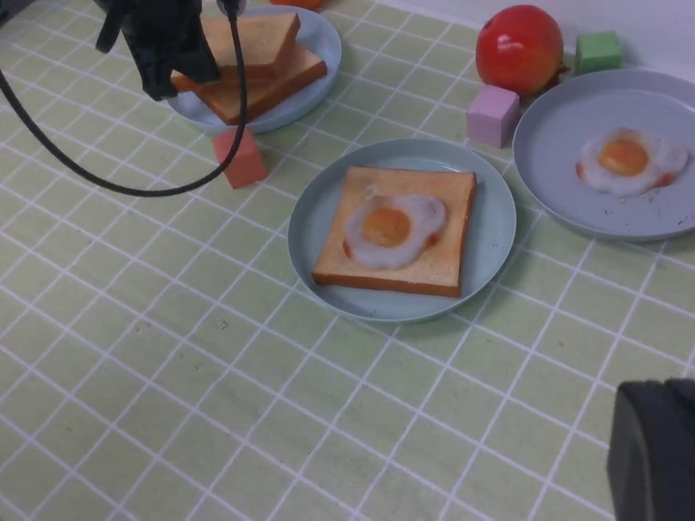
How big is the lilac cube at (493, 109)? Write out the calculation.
Actual span ~ 4.9 cm
Edges: (484, 143), (500, 88)
Span in the image = sqrt((500 - 484)**2 + (143 - 88)**2) = 57 px
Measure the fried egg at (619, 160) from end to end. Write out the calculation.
Actual span ~ 7.9 cm
Edges: (581, 150), (677, 176)
Span in the image = sqrt((677 - 581)**2 + (176 - 150)**2) = 99 px
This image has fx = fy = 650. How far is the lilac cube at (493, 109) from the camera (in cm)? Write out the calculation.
Depth = focal length * actual span / span in the image = 650 * 4.9 / 57 = 55.9 cm
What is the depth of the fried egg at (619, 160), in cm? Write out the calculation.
Depth = focal length * actual span / span in the image = 650 * 7.9 / 99 = 51.9 cm
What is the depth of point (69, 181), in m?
0.643
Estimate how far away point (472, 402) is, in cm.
45.7
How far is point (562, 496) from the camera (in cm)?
41.4
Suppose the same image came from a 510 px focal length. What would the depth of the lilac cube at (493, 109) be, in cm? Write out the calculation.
Depth = focal length * actual span / span in the image = 510 * 4.9 / 57 = 43.8 cm
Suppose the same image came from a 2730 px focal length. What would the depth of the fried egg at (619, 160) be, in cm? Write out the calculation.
Depth = focal length * actual span / span in the image = 2730 * 7.9 / 99 = 217.8 cm
